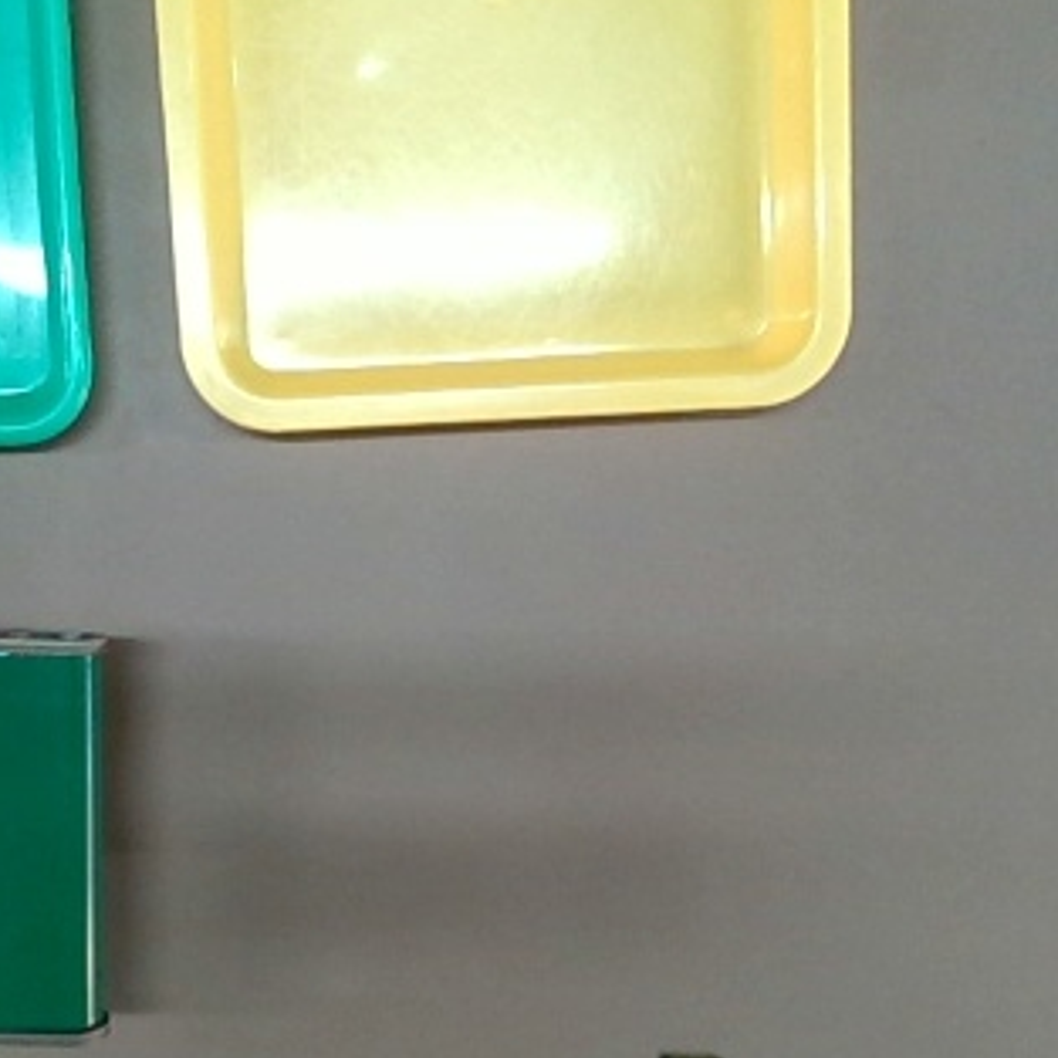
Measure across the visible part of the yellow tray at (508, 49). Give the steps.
Real span ≈ 26.6 cm
Opposite edges: (167, 113), (846, 113)
Span in the image = 846 - 167 = 679 px
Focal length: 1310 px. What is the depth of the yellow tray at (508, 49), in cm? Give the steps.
Depth = focal length × real span / span in the image = 1310 × 26.6 / 679 = 51.3 cm
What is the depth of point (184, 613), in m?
0.56
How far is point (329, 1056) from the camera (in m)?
0.58
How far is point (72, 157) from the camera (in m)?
0.52
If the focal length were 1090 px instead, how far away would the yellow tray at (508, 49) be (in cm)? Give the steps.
Depth = focal length × real span / span in the image = 1090 × 26.6 / 679 = 42.7 cm
